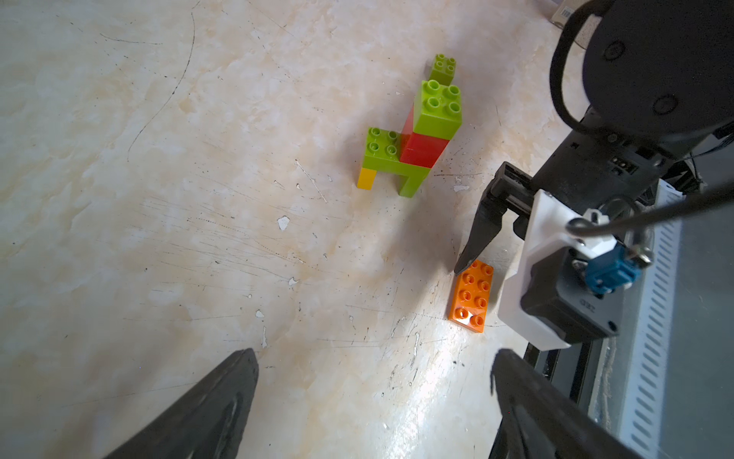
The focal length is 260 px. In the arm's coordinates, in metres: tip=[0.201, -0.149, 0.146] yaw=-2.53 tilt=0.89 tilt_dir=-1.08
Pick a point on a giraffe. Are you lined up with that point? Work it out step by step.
Giraffe: pixel (413, 147)
Where the gripper would land if it went straight down: (346, 351)
Offset right in the image ≈ 0.046 m
Offset up in the image ≈ 0.145 m
Image right, in the arm's axes = (cos(yaw), sin(yaw)) = (cos(-2.53), sin(-2.53)) = (-0.819, -0.574)
Image up, in the arm's axes = (-sin(yaw), cos(yaw)) = (0.574, -0.819)
Move = offset right × image right + offset up × image up = 0.046 × (-0.819, -0.574) + 0.145 × (0.574, -0.819) = (0.046, -0.145) m
New position = tip + move = (0.201, -0.149) + (0.046, -0.145) = (0.247, -0.294) m
Distance to move = √(0.046² + (-0.145)²) = 0.152 m
Lined up (within 0.02 m)? 0.152 ≥ 0.02, so no
